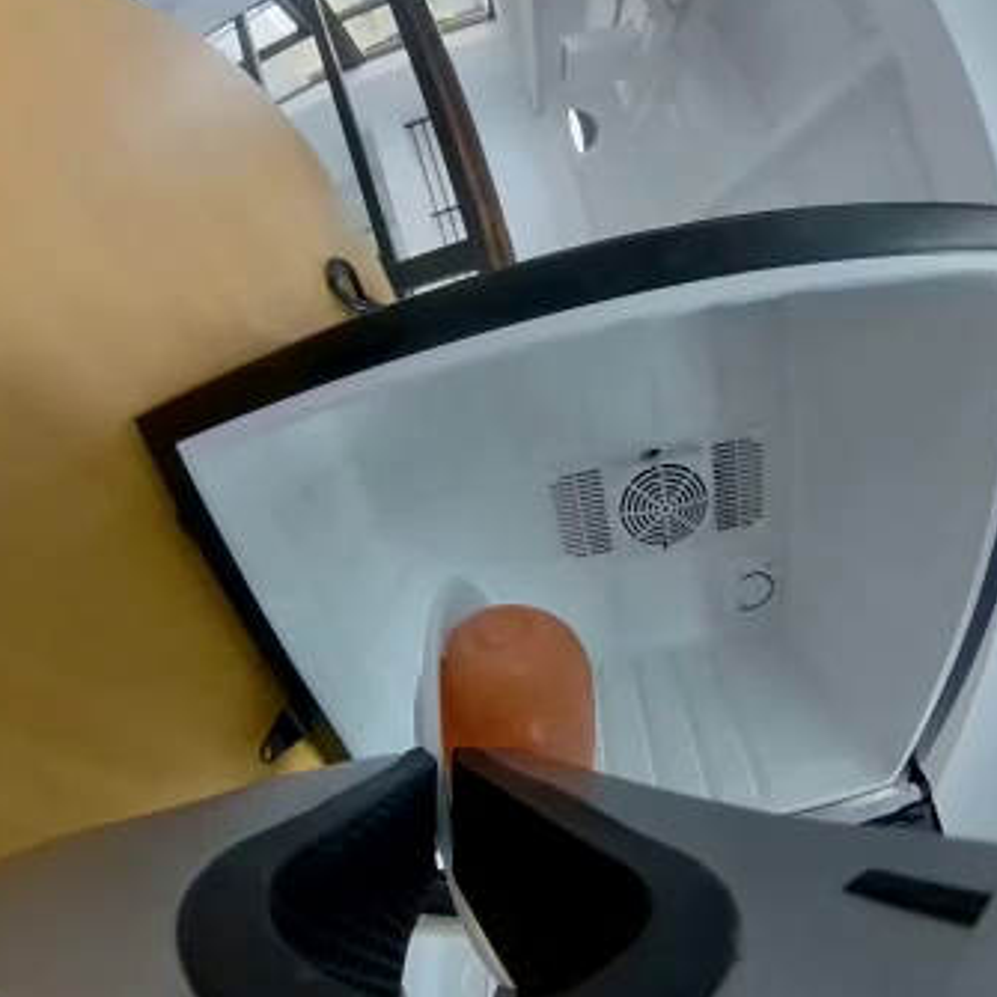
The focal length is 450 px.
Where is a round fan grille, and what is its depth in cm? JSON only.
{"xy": [656, 498], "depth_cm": 38.8}
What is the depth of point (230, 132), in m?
0.346
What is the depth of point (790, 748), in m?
0.304
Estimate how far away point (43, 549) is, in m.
0.170
